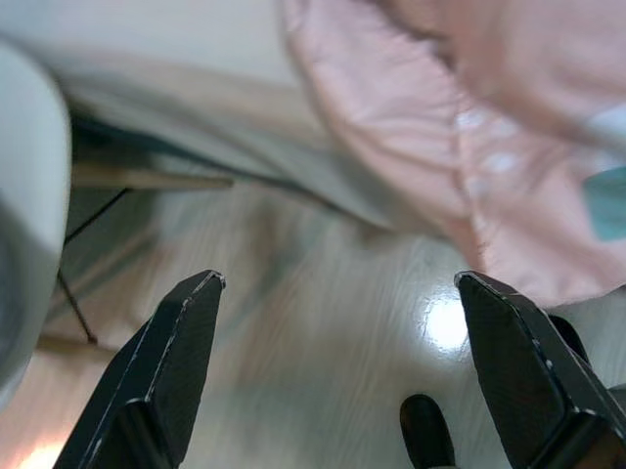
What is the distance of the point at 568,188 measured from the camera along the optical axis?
0.624ft

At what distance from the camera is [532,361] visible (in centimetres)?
7.6

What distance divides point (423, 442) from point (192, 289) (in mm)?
570

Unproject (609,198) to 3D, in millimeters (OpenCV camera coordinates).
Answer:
(133, -16, 179)

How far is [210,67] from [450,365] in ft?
1.628

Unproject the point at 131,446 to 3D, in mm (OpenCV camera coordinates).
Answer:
(-31, 36, 67)

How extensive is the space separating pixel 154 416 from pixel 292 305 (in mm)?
578

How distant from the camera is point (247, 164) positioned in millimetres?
393

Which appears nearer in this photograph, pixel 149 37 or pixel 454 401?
pixel 149 37

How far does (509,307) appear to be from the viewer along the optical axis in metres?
0.086

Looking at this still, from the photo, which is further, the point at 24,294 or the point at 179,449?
the point at 24,294

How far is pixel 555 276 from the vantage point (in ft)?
0.670

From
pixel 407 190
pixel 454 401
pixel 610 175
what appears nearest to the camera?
pixel 610 175

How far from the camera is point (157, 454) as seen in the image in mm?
73

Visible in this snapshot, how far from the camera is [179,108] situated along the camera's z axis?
0.344 metres

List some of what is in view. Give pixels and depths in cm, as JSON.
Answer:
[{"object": "wood floor", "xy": [323, 323], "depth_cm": 62.3}]

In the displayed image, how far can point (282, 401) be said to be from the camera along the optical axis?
2.022ft

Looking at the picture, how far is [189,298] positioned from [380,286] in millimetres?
546
